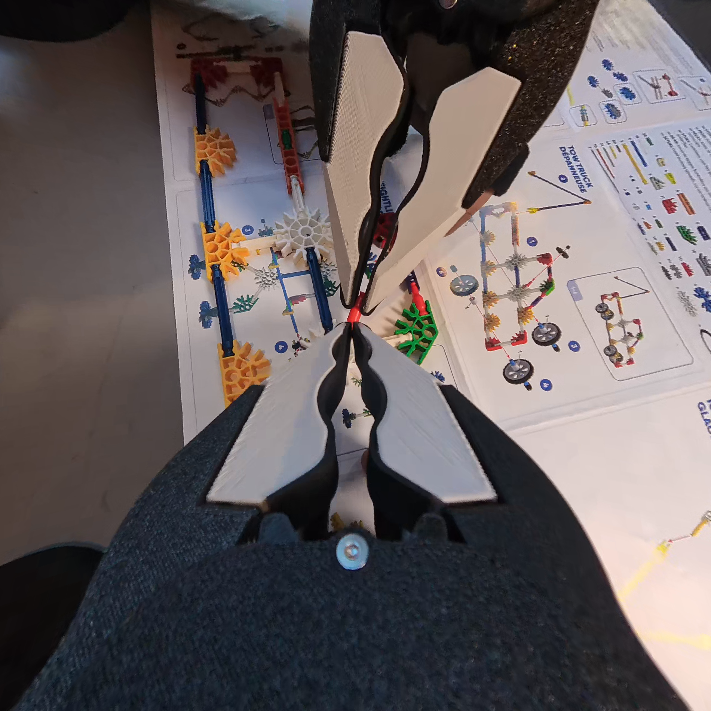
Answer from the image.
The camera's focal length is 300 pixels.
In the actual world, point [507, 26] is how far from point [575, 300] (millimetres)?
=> approx 141 millimeters
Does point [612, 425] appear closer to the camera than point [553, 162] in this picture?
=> Yes
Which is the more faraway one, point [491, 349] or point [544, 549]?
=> I'd go with point [491, 349].
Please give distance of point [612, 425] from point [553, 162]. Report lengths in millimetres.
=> Around 181 millimeters, point to point.
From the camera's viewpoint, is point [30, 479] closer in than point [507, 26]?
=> No
